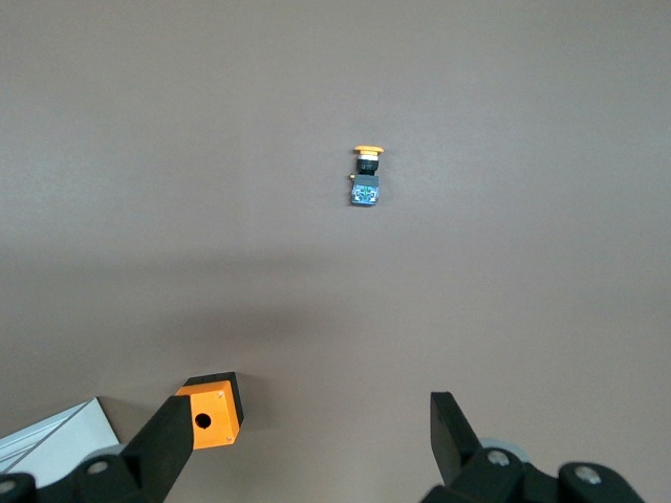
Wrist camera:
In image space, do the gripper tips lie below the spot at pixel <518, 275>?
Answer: Yes.
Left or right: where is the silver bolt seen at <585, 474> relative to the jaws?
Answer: Easy: right.
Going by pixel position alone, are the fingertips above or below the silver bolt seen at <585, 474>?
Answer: The fingertips appear above the silver bolt seen at <585, 474> in the picture.
